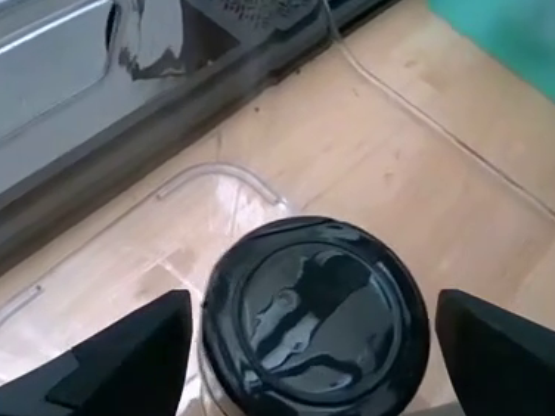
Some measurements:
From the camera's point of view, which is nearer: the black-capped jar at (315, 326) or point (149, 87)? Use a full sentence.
Between the black-capped jar at (315, 326) and point (149, 87), the lens is nearest to the black-capped jar at (315, 326).
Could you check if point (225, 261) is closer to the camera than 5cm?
No
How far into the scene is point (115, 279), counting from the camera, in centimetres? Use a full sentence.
Relative to the camera, point (115, 279) sits at a depth of 19.5cm.
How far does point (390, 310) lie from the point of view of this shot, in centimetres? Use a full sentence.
From where the picture was taken, point (390, 310) is about 8.8cm away.
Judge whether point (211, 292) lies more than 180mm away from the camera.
No
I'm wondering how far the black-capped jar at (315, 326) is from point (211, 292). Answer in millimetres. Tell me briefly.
Straight-line distance, point (211, 292) to the black-capped jar at (315, 326): 20mm.
